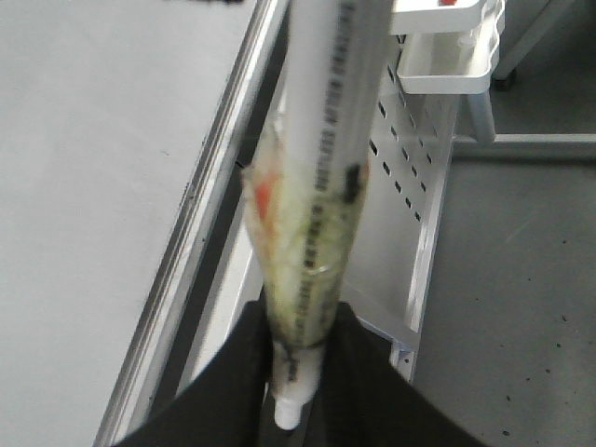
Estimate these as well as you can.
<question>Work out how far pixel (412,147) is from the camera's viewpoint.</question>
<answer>The estimated depth of pixel (412,147) from the camera is 51.5 centimeters.</answer>
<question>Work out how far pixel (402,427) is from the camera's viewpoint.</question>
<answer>The estimated depth of pixel (402,427) from the camera is 6.5 centimeters.</answer>
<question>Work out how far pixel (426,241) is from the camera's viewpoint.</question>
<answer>The estimated depth of pixel (426,241) from the camera is 58.1 centimeters.</answer>
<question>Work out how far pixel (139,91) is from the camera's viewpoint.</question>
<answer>The estimated depth of pixel (139,91) from the camera is 17.6 centimeters.</answer>
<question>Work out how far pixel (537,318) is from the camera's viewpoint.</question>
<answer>The estimated depth of pixel (537,318) from the camera is 84.2 centimeters.</answer>
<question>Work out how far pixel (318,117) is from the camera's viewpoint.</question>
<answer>The estimated depth of pixel (318,117) from the camera is 6.9 centimeters.</answer>
